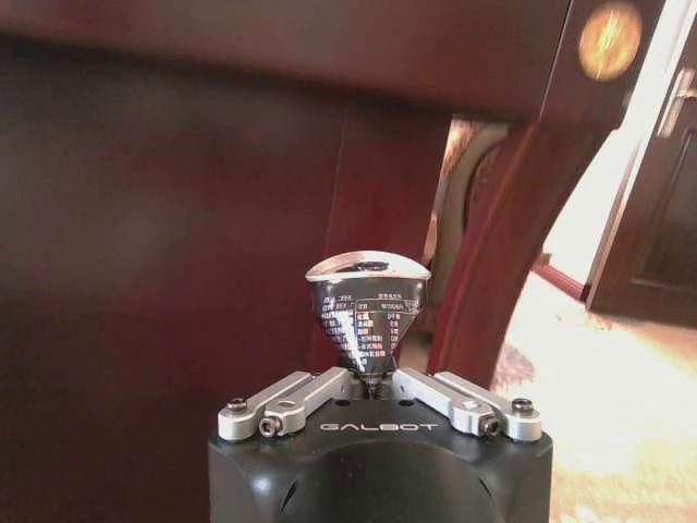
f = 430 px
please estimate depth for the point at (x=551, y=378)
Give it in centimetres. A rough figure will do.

126 cm

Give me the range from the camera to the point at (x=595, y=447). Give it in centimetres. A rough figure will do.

100 cm

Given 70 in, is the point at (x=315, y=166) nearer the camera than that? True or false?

True

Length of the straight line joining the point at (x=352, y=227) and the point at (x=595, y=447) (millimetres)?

804 mm

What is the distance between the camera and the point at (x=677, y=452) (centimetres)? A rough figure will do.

103 cm

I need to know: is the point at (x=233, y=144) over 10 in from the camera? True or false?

True

